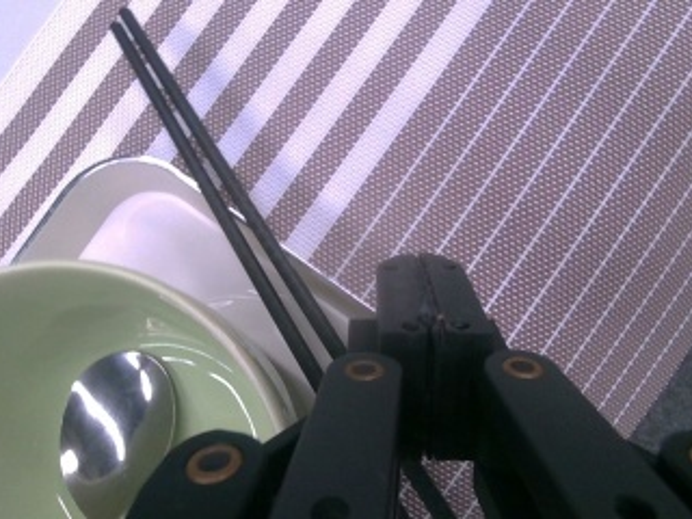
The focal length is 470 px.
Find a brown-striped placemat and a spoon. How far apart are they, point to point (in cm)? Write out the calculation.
Brown-striped placemat: at (574, 143), depth ≈ 17.1 cm
Spoon: at (120, 409), depth ≈ 14.9 cm
Gap across the image ≈ 17.8 cm
Depth gap = 17.1 − 14.9 = 2.2 cm
Total distance = √(gap across the image² + depth gap²) = √(17.8² + 2.2²) = 17.9 cm
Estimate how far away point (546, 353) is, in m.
0.17
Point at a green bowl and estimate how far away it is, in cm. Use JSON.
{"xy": [29, 321], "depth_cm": 13.2}
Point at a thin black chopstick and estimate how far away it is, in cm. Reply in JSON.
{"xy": [232, 232], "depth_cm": 16.0}
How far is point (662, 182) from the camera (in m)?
0.17
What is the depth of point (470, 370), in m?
0.08
